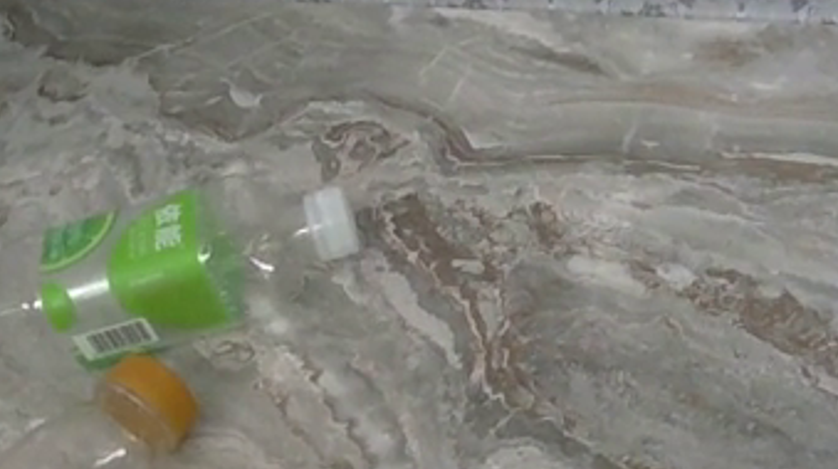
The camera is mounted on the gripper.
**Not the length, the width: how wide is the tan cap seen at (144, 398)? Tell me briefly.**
That'd be about 2.9 cm.

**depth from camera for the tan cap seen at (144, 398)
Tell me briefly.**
38.3 cm from the camera.

